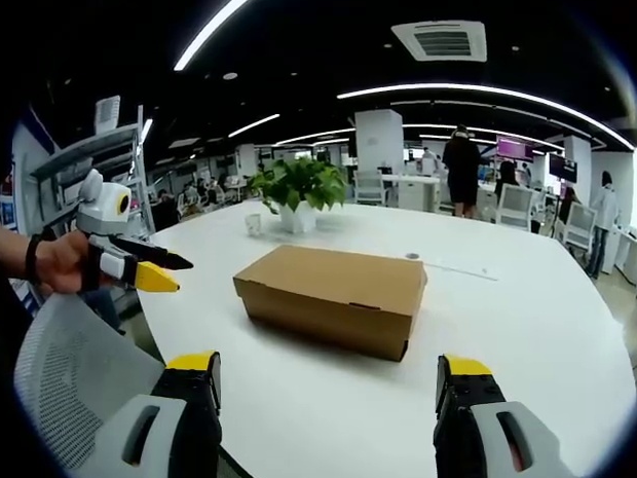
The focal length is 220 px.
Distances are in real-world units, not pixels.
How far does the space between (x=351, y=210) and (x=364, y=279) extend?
0.906m

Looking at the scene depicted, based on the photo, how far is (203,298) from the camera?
455 millimetres

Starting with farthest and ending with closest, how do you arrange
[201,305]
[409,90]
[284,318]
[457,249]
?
[409,90], [457,249], [201,305], [284,318]

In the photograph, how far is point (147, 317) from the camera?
38.2 cm

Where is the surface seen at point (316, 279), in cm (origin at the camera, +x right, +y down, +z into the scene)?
(-0.2, 6.1, 32.8)

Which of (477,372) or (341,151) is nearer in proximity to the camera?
(477,372)

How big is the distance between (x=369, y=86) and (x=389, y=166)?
227.0cm

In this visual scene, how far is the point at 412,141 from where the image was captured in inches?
219.59

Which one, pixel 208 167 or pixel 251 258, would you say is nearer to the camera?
pixel 251 258

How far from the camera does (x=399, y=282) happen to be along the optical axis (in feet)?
0.973

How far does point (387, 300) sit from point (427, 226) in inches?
27.14

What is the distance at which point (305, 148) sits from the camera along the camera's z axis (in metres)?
5.754

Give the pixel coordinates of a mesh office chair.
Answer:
[61, 371]

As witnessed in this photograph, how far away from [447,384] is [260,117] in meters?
6.071

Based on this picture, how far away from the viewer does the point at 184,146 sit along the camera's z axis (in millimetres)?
5139

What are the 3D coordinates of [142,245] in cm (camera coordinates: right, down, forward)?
(-25.1, 0.3, 23.5)

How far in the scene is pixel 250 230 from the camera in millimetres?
871

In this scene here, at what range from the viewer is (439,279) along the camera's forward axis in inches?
17.57
